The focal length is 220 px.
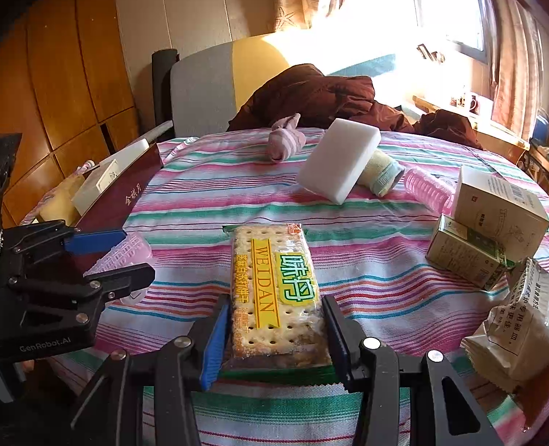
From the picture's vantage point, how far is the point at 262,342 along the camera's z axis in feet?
0.286

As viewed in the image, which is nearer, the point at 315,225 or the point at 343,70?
the point at 315,225

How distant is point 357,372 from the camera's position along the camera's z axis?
6.1 cm

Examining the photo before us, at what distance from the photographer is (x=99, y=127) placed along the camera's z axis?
3.108 ft

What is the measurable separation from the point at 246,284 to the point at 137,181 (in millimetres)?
253

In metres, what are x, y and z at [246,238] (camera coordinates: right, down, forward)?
(-0.016, 0.009, 0.129)

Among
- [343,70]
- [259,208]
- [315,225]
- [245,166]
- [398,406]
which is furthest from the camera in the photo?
[343,70]

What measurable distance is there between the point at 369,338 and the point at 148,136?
3.576 feet

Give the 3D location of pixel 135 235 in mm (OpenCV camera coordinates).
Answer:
(-112, 8, 155)

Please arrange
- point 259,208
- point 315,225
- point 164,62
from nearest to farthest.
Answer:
point 315,225, point 259,208, point 164,62

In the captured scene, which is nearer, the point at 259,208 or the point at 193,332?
the point at 193,332

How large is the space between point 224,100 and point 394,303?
1.050 m

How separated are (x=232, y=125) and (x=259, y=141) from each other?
0.705 feet

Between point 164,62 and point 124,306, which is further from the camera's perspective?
point 164,62

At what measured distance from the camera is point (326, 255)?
0.169 m

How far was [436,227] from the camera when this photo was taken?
0.463ft

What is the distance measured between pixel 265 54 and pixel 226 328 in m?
1.061

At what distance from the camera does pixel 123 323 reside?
0.129 m

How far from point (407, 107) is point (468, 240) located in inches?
34.87

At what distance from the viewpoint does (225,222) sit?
21.6cm

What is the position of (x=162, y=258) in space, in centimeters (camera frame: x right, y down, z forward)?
(-10.0, 3.0, 18.0)

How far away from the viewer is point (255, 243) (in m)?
0.126

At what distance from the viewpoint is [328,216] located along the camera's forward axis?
208 mm
